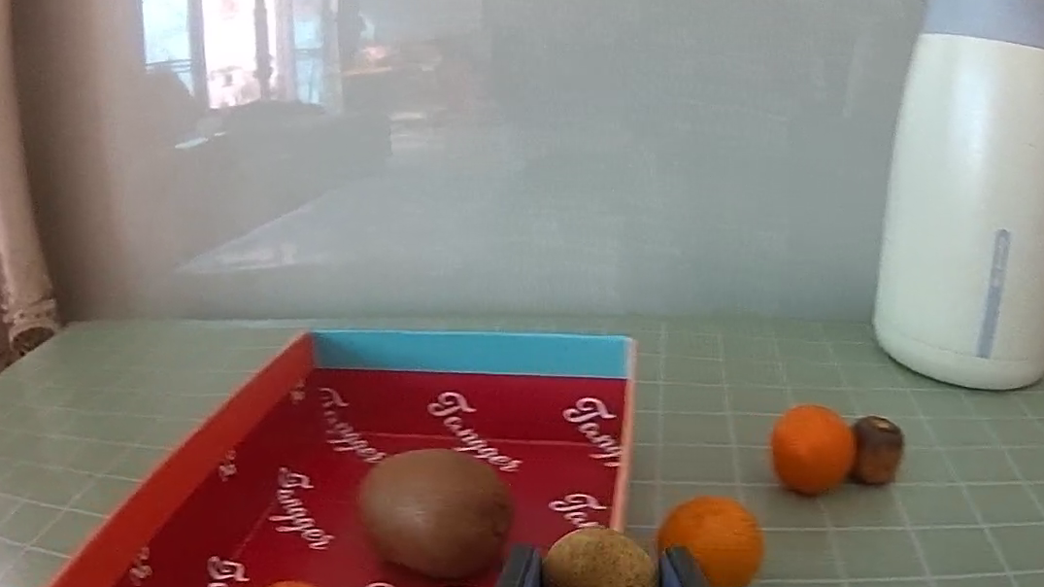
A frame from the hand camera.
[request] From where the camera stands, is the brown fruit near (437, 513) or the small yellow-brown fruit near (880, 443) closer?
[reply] brown fruit
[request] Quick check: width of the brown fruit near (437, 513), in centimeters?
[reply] 5.7
